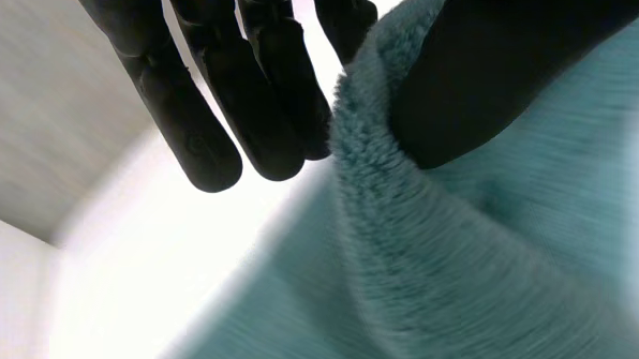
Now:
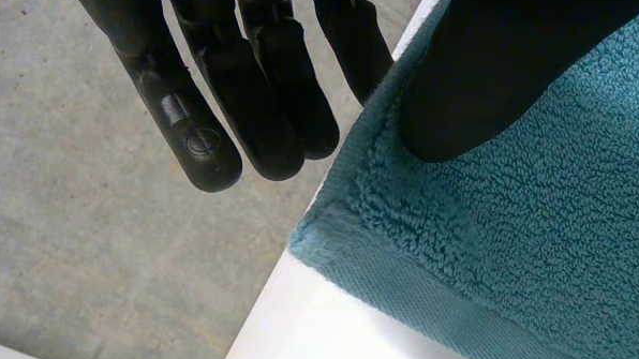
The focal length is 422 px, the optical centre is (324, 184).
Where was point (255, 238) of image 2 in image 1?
[127, 109]
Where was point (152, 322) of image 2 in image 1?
[16, 158]
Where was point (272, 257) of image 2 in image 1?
[139, 129]
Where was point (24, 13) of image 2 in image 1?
out of view
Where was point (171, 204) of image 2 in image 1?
[50, 58]
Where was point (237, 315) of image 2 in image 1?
[98, 169]
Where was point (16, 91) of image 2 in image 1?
out of view
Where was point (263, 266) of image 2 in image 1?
[129, 134]
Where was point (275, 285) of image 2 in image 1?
[136, 152]
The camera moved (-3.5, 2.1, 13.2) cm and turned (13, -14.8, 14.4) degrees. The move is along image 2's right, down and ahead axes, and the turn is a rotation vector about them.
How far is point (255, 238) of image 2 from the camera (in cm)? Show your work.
Same point in image 1: (127, 109)
Lens distortion: small
Without the rotation = (127, 109) rotated by (-13, 14.8, -14.4) degrees = (248, 241)
Disparity in x = 248 - 255 = -7 px, too small to triangulate
Depth by eye: about 52.6 cm
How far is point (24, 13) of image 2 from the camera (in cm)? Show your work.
Same point in image 1: out of view, so can't triangulate
Depth by eye: about 44.0 cm
